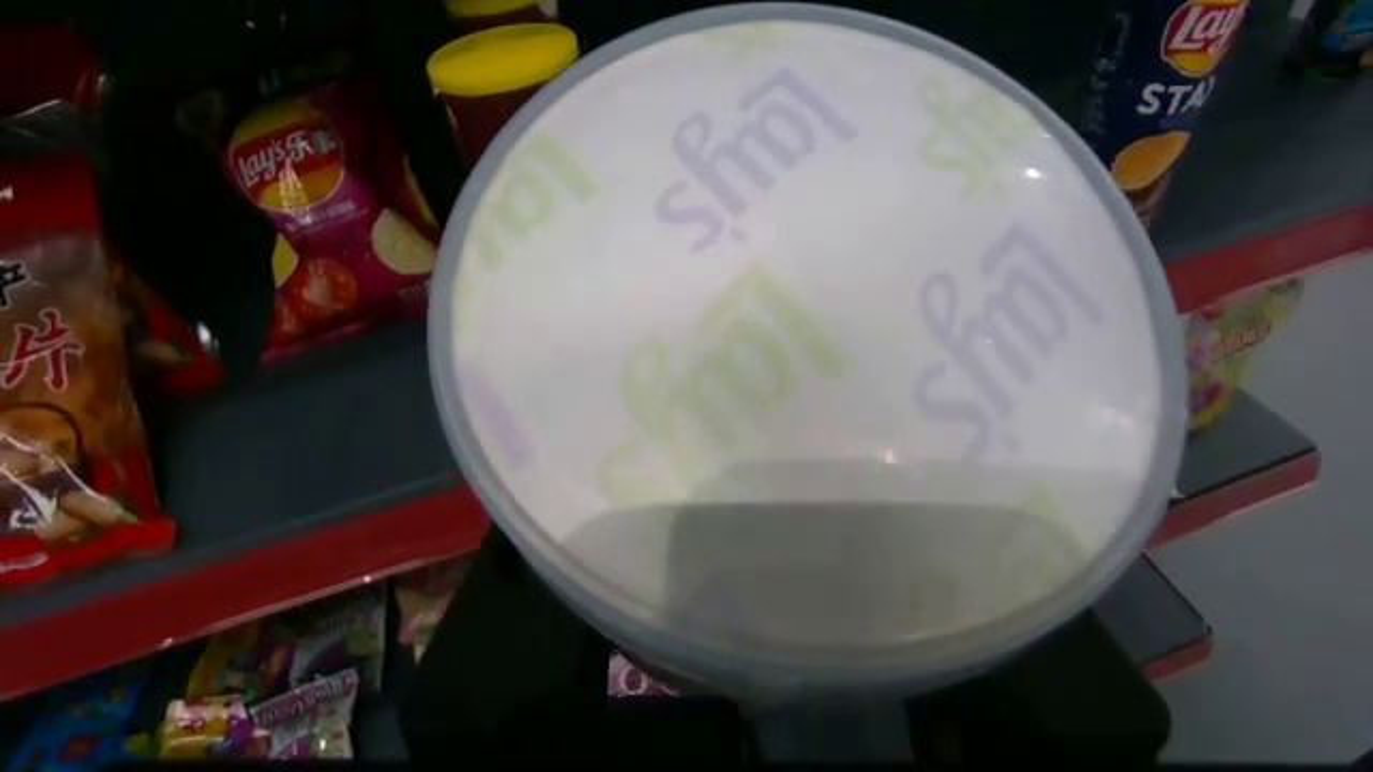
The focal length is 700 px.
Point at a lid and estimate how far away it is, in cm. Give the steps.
Position in the image: (498, 61)
Opposite edges: (429, 78), (575, 41)
Apparent size = √((575 - 429)² + (78 - 41)²) = 151 px
Actual size ≈ 6.9 cm
Depth = focal length × actual size / apparent size = 700 × 6.9 / 151 = 32.0 cm
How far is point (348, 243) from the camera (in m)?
0.487
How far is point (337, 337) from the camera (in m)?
0.533
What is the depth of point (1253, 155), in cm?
56.9
